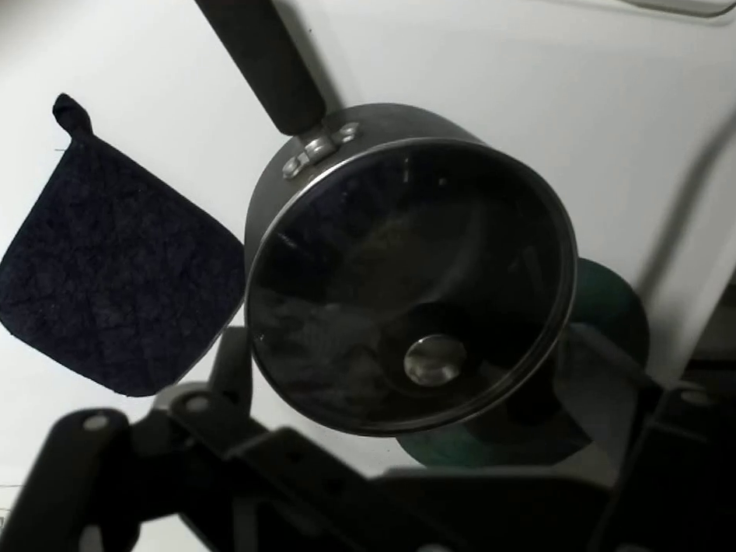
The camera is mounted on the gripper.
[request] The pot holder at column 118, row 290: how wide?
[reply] about 16.2 centimeters
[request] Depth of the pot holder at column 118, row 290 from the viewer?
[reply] about 41.8 centimeters
